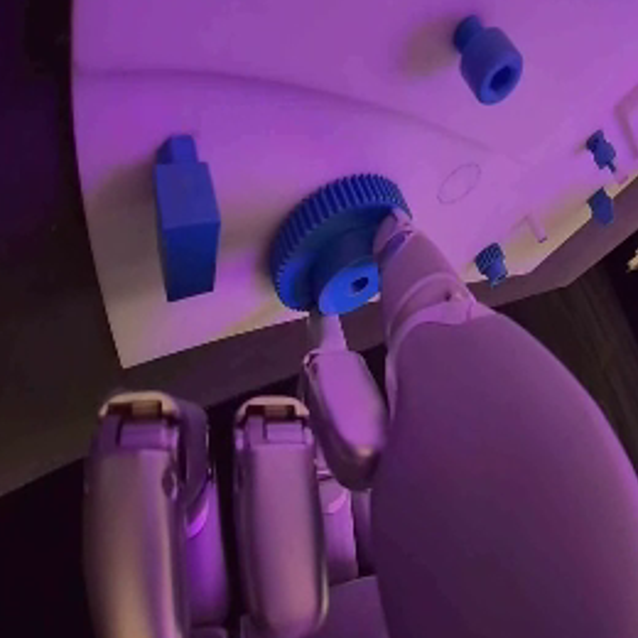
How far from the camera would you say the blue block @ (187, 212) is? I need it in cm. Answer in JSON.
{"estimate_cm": 6.8}
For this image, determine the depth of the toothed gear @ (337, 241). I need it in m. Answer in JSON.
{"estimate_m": 0.118}
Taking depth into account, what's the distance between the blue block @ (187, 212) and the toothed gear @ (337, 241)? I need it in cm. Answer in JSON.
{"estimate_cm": 6.0}
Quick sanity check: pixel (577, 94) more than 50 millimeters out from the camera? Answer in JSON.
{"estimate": true}
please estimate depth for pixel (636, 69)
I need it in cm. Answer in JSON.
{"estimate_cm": 9.5}
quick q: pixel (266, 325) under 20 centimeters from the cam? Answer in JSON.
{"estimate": true}
